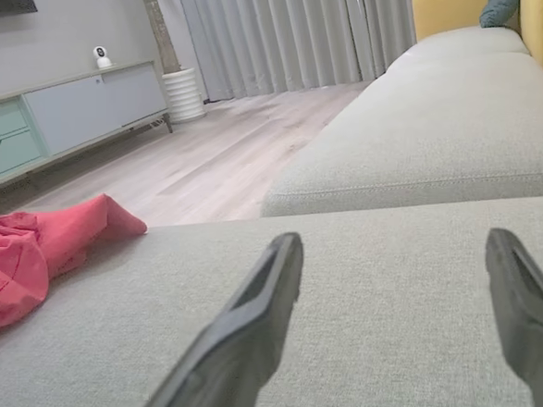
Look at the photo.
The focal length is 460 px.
the spot at (147,24) camera distance (centimetres): 385
the spot at (30,221)/the spot at (229,280) closer to camera: spot at (229,280)
depth reading for the spot at (509,30) (centimetres): 208
distance camera to the spot at (490,46) (centimetres): 162
farther one between the spot at (66,92) and the spot at (450,253): spot at (66,92)
estimated 3D distance, the spot at (30,221) to the spot at (147,24) (centimetres): 366
